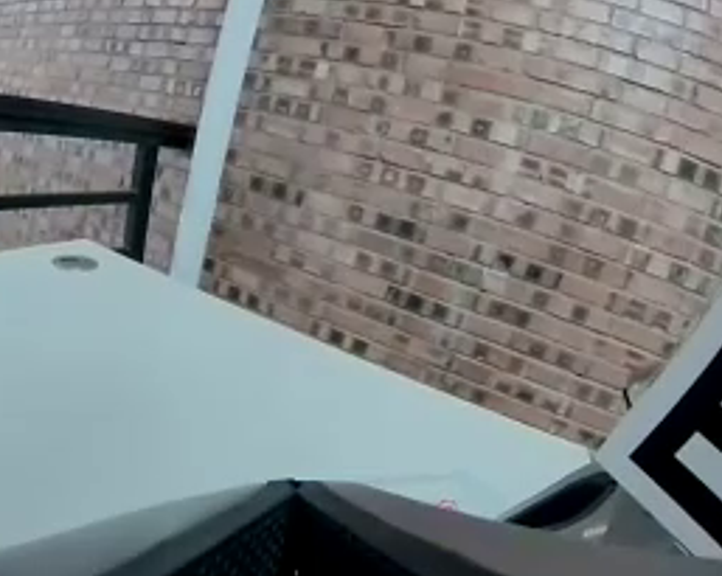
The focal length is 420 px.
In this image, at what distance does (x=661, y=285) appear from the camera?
97.7 cm

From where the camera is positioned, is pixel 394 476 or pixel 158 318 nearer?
pixel 394 476

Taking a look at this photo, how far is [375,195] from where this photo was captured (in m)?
1.14

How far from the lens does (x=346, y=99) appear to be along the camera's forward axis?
110.4 cm

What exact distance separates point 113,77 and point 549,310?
5.336ft

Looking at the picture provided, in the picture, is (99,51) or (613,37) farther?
(99,51)

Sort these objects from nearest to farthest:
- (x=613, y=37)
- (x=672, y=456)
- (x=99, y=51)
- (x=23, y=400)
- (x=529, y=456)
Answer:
(x=672, y=456) < (x=23, y=400) < (x=529, y=456) < (x=613, y=37) < (x=99, y=51)

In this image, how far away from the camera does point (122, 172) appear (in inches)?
54.01

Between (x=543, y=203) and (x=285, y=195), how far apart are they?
701 millimetres

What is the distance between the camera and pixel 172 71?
1.23 metres

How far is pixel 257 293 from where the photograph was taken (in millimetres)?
1295

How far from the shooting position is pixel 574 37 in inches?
36.25

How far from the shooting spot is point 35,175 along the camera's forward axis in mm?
1512

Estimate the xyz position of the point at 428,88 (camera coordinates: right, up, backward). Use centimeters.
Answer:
(18.4, 51.3, -104.4)

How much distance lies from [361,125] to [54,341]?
957 millimetres

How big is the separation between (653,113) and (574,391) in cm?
72.1

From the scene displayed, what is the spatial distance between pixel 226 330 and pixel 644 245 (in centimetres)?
100.0

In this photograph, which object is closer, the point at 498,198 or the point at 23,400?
the point at 23,400

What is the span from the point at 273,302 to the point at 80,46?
130.4 cm

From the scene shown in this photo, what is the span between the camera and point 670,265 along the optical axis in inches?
37.89

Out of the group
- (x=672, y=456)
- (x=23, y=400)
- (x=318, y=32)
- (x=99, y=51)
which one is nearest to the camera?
(x=672, y=456)

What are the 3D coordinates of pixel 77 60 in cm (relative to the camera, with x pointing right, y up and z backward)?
(-110.1, 92.0, -133.0)

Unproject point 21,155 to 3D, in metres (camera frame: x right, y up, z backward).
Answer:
(-1.538, 0.615, -1.522)
